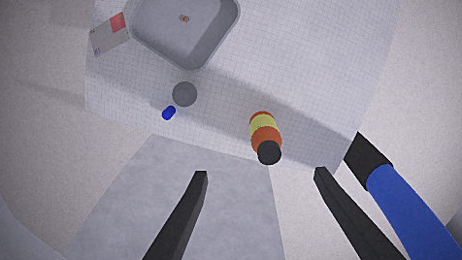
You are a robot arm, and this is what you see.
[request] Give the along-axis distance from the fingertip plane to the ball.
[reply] 0.178 m.
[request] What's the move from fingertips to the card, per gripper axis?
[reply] 0.245 m to the left; 0.115 m up; 0.213 m forward.
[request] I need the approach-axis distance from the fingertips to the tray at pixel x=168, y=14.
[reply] 0.210 m.
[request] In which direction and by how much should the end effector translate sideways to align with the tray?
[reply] 0.127 m to the left.
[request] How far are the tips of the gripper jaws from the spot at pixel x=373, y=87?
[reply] 0.317 m.
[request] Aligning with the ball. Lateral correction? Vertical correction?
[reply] 0.095 m to the left; 0.007 m up.
